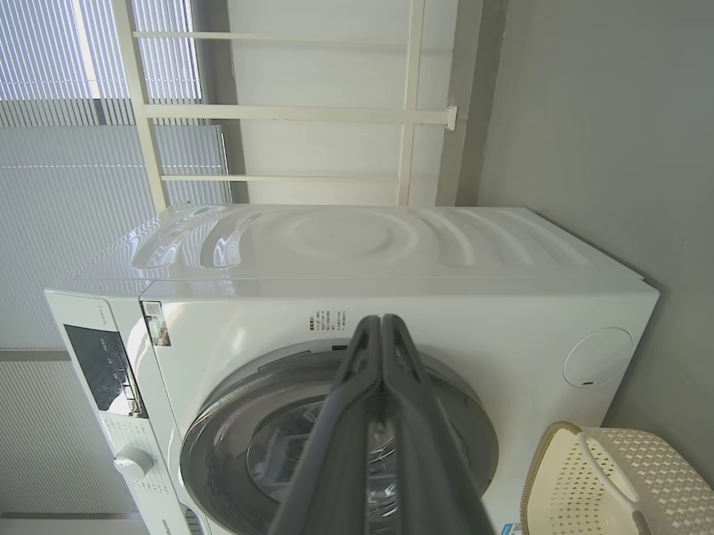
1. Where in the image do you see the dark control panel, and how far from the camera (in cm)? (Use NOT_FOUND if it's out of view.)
x=98, y=363, 47.6 centimeters
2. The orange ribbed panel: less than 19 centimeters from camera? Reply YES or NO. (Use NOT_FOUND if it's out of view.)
NOT_FOUND
